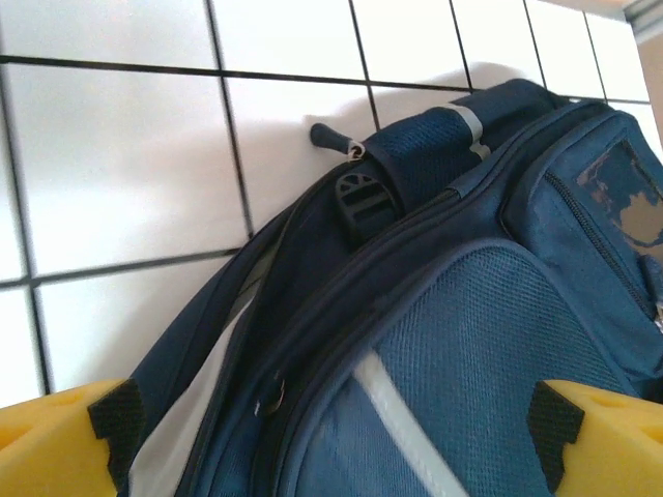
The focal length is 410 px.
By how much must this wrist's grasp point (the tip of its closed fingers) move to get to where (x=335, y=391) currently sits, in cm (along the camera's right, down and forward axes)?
(0.0, 0.8, 2.9)

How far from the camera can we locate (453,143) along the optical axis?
243mm

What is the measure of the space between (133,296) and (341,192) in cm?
11.1

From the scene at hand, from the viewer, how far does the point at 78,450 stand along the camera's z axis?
2.84 inches

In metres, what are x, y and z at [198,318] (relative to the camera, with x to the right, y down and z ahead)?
(-0.058, 0.030, 0.180)

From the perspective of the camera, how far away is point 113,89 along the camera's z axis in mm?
198

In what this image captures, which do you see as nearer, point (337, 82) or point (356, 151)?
point (356, 151)

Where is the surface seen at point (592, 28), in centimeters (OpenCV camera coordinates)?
(27.7, -23.5, 42.8)

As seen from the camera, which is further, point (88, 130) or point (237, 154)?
point (237, 154)

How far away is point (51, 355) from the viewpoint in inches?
6.73

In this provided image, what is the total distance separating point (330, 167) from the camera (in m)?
0.249

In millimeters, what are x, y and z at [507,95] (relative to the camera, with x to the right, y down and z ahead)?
(120, -105, 274)

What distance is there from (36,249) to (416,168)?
0.187 metres

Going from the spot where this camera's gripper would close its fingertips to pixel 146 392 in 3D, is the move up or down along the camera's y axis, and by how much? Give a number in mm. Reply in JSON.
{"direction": "down", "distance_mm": 26}

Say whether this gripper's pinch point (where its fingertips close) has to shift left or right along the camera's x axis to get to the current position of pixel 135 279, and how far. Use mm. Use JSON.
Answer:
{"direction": "left", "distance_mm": 92}

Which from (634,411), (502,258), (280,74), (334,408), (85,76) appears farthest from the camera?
(280,74)

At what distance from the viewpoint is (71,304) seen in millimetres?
177

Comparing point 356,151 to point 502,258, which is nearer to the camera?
point 502,258

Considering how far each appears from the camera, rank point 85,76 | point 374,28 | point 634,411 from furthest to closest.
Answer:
point 374,28
point 85,76
point 634,411

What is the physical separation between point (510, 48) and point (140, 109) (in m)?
0.312

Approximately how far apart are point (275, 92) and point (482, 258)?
0.154 metres

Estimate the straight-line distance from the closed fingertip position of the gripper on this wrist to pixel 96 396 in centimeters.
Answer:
5.0

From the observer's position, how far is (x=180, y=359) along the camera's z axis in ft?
0.570

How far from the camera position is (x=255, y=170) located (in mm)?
227

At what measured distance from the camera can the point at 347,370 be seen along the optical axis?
125 mm

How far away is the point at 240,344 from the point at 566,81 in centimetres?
40.3

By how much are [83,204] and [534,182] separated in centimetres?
21.7
